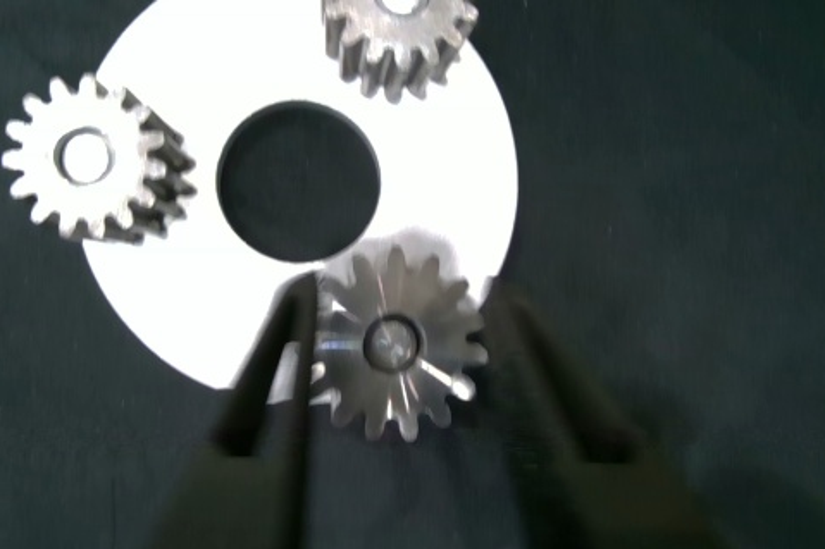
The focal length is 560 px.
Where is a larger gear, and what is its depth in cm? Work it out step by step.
Position in the image: (396, 345)
Edges: (395, 421), (409, 265)
Size in the image = sqrt((409 - 395)^2 + (421 - 265)^2) = 157 px
Real size: about 3.6 cm
Depth = focal length * real size / size in the image = 560 * 3.6 / 157 = 12.8 cm
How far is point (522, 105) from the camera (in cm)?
18.0
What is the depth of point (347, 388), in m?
0.129
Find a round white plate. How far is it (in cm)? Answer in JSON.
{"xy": [185, 319], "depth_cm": 17.0}
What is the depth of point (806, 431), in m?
0.193
